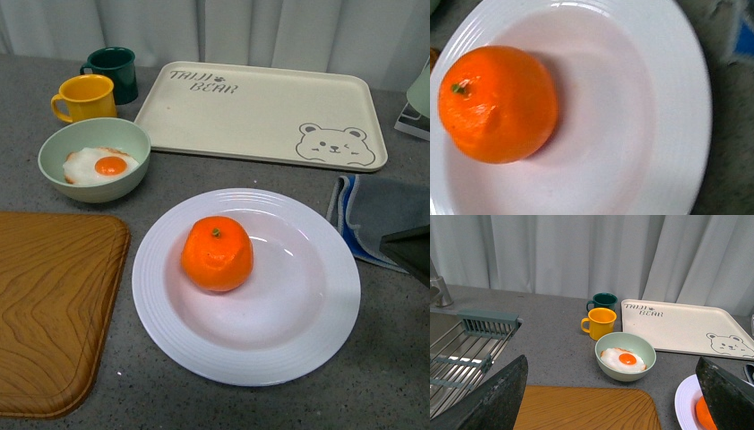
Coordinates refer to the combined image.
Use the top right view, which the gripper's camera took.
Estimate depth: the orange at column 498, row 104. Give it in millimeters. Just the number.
230
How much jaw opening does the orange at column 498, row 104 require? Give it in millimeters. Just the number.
73
